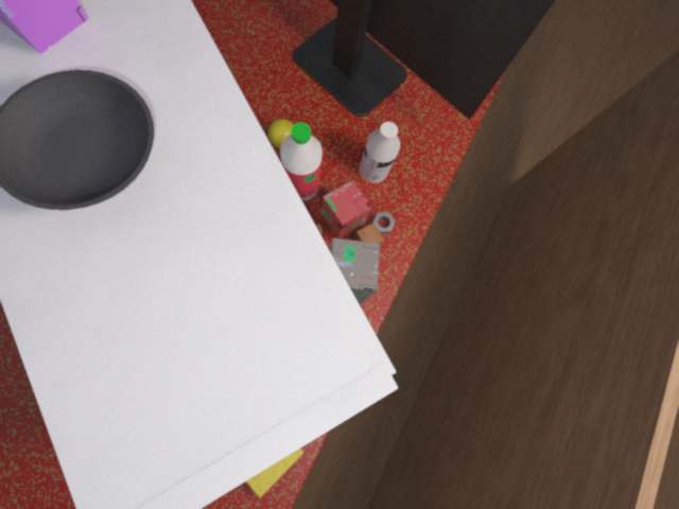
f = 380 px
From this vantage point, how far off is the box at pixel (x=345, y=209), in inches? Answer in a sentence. I'd estimate 26.1 inches.
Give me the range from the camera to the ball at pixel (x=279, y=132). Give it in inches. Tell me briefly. Somewhere near 28.7 inches.
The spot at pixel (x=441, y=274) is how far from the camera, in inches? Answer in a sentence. Its depth is about 59.3 inches.
